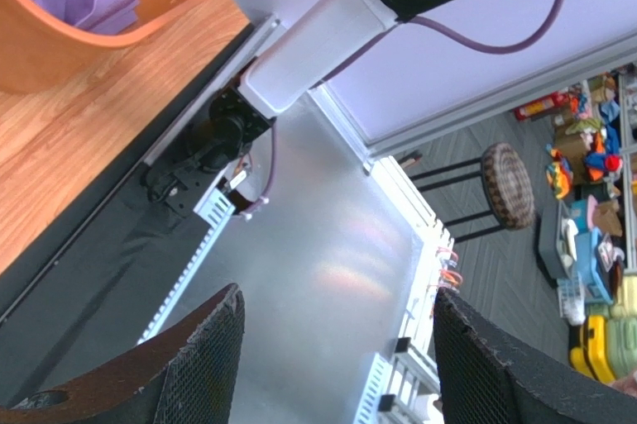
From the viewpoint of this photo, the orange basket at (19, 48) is 17.3 in away.
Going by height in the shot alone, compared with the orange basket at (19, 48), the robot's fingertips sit lower.
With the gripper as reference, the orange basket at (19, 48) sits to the left.
